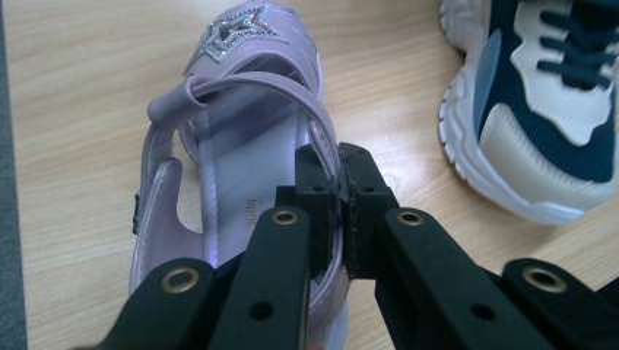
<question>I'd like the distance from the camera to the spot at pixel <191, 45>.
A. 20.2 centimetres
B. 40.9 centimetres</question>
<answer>A</answer>
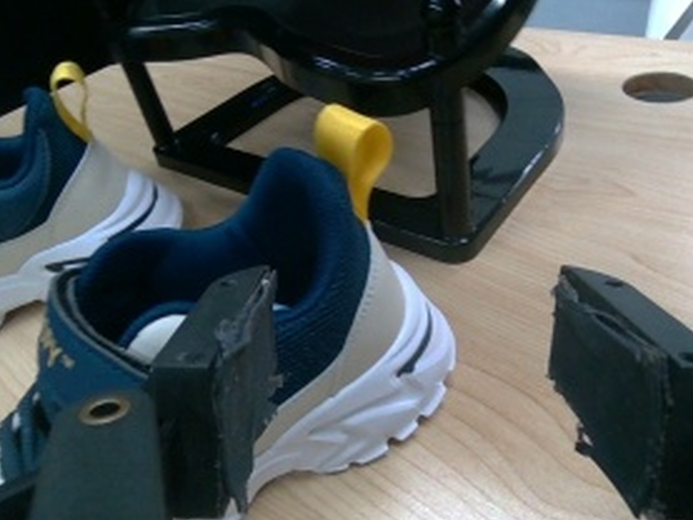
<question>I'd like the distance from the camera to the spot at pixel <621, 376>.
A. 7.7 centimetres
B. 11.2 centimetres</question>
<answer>A</answer>
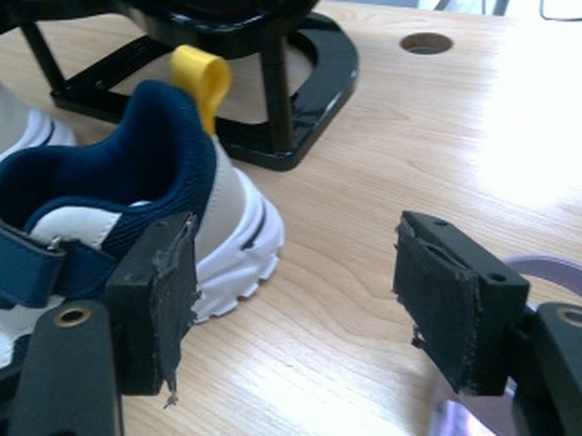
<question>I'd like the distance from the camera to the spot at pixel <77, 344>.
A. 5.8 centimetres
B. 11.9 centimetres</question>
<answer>A</answer>
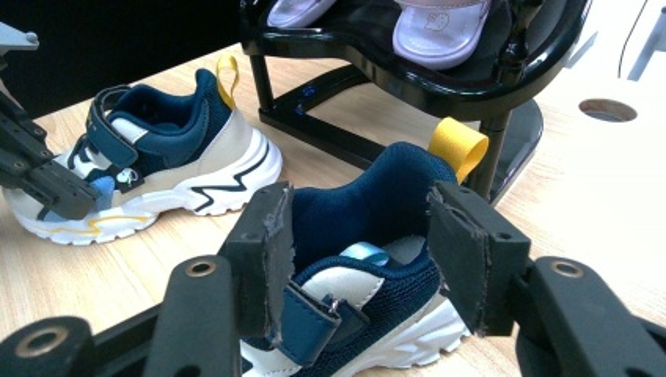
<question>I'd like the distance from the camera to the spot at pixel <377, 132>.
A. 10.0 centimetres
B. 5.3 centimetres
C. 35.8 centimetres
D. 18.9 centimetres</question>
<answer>C</answer>
